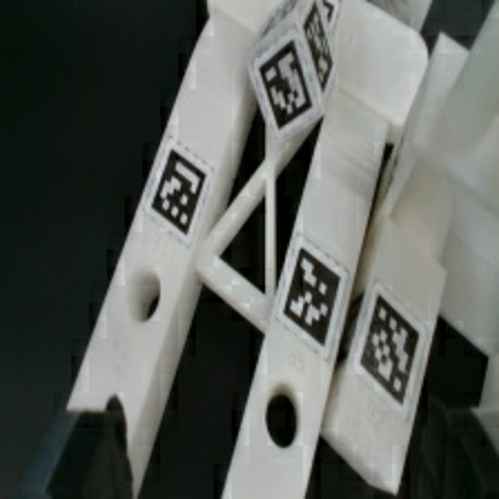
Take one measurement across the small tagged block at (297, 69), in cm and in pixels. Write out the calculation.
Actual size ≈ 4.0 cm
Endpoints: (250, 67), (332, 71)
Apparent size = sqrt((332 - 250)^2 + (71 - 67)^2) = 82 px
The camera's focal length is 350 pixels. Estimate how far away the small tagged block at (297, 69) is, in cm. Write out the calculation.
Distance from the camera = focal length * actual size / apparent size = 350 * 4.0 / 82 = 17.1 cm
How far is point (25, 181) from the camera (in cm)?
20.7
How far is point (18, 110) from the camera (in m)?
0.22
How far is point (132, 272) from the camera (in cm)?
16.4
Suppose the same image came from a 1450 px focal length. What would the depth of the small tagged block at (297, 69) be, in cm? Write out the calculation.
Distance from the camera = focal length * actual size / apparent size = 1450 * 4.0 / 82 = 70.7 cm
